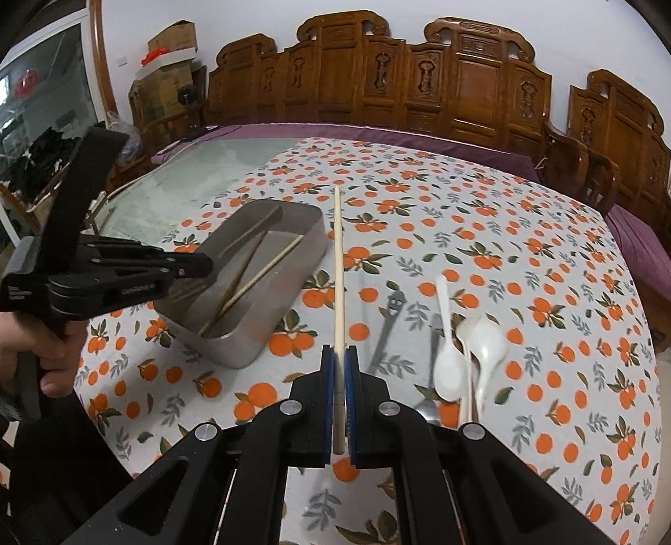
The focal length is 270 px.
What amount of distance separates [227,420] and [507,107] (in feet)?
4.542

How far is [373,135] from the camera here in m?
1.063

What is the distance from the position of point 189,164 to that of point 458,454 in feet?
2.984

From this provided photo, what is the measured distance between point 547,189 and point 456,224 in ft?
1.226

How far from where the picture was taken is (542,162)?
0.784m

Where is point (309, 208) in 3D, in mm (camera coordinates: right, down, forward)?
(-32, -80, 333)

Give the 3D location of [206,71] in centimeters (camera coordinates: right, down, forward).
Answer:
(-97.1, -153.7, 146.2)

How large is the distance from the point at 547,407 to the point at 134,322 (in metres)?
0.486

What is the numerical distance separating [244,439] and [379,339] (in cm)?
20.4

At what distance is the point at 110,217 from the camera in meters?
0.548

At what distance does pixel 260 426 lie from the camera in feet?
0.218

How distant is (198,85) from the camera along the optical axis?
1.508 metres

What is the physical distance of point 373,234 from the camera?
36.8 centimetres

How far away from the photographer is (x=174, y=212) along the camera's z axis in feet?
1.605

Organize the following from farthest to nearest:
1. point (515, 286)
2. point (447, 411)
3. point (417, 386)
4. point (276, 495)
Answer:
point (515, 286) > point (417, 386) > point (447, 411) > point (276, 495)

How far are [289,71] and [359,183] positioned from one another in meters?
1.288

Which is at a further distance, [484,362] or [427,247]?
[427,247]

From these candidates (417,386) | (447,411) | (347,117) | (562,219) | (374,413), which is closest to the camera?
(374,413)

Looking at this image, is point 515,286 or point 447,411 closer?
point 447,411

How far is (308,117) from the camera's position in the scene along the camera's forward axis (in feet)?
4.352

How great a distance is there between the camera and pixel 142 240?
1.415 feet

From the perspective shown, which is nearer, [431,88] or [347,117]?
[431,88]

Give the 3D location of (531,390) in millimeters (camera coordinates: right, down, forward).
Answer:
(189, 110, 192)
